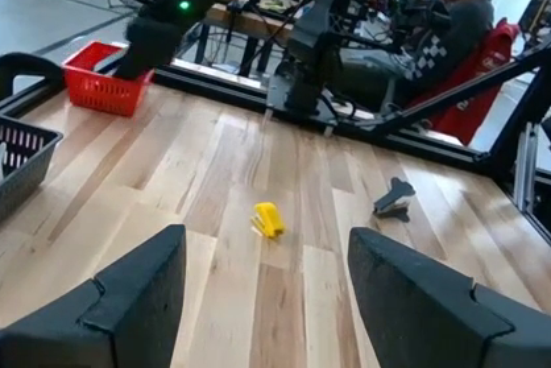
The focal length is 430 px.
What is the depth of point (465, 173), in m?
0.75
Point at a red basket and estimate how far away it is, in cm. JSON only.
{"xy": [106, 94], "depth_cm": 58.8}
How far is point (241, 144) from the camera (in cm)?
62.9
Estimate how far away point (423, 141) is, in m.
0.78
